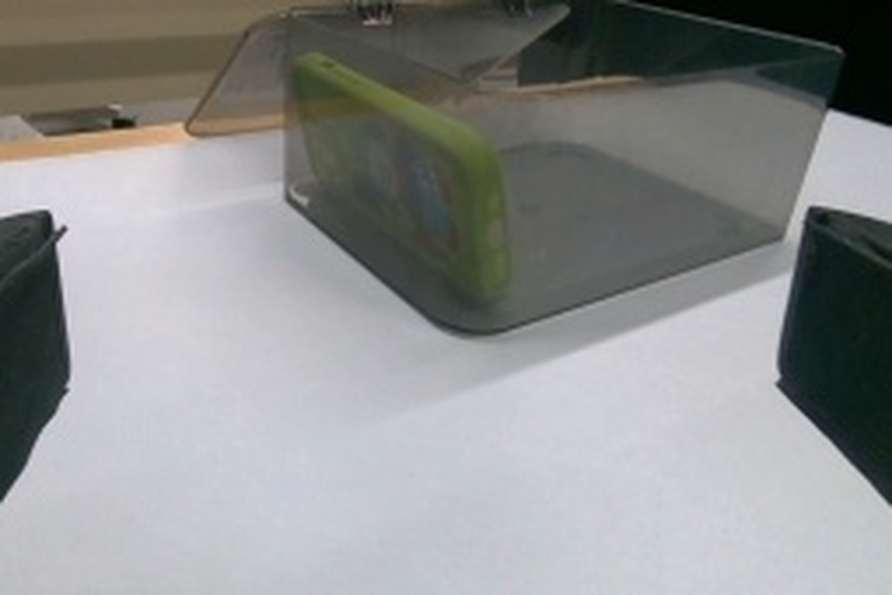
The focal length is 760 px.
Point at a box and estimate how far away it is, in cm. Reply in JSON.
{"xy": [547, 148], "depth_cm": 27.0}
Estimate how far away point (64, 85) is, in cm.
146.2
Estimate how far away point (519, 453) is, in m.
0.238
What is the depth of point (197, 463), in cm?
22.7
